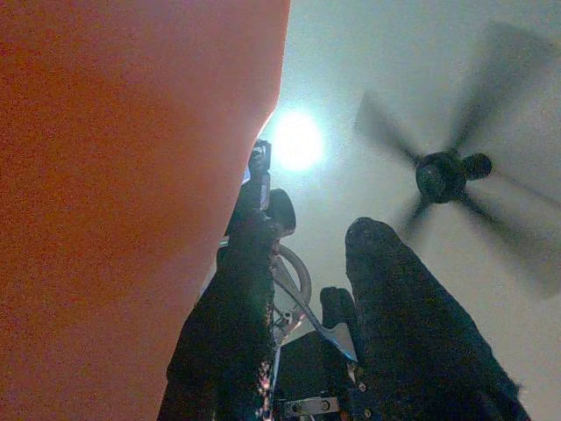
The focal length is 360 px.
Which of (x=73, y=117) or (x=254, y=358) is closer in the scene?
(x=254, y=358)

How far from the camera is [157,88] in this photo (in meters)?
0.098

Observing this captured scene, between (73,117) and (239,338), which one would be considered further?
(73,117)

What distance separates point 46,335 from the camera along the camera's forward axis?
0.085 metres

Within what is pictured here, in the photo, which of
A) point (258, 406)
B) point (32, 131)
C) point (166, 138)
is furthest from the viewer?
point (166, 138)

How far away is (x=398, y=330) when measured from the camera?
0.214ft

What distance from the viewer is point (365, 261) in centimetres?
8.4

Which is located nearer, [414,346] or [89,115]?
[414,346]

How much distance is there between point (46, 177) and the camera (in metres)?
0.084

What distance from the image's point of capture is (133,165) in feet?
0.317

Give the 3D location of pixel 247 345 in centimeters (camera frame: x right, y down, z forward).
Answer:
(-0.7, 2.4, 6.4)

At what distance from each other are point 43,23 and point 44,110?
0.020m

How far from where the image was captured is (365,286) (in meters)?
0.079

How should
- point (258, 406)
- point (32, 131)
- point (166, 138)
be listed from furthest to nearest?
1. point (166, 138)
2. point (32, 131)
3. point (258, 406)

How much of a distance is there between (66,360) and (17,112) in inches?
2.33

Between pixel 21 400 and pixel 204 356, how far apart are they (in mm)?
55

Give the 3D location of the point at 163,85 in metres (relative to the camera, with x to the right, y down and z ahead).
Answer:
(-0.034, -0.036, 0.099)

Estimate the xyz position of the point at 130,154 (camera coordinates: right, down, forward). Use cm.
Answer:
(-4.1, -1.6, 9.6)

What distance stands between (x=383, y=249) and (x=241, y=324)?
36 millimetres

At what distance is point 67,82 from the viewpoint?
0.276ft

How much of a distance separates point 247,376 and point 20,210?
6.5 cm

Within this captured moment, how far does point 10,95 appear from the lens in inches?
3.07
